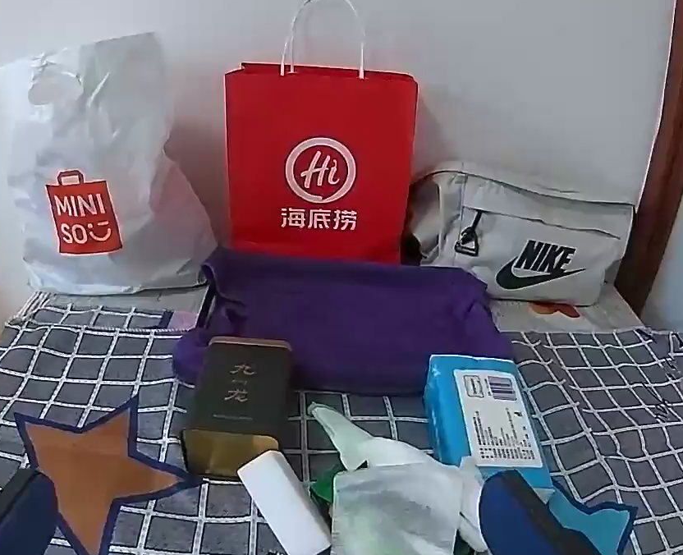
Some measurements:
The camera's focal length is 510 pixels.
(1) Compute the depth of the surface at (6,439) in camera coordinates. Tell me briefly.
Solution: Around 0.379 m.
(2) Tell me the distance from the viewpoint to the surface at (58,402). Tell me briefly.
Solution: I'd estimate 0.435 m.
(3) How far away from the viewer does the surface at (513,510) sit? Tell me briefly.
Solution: I'd estimate 0.095 m.
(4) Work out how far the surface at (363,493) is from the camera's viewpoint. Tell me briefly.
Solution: Looks like 0.321 m.
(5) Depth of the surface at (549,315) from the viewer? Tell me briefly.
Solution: That's 0.684 m.
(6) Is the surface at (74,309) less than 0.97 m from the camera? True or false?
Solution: true
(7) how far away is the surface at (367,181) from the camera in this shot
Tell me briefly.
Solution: About 0.624 m.
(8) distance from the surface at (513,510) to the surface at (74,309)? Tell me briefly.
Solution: Just about 0.596 m.
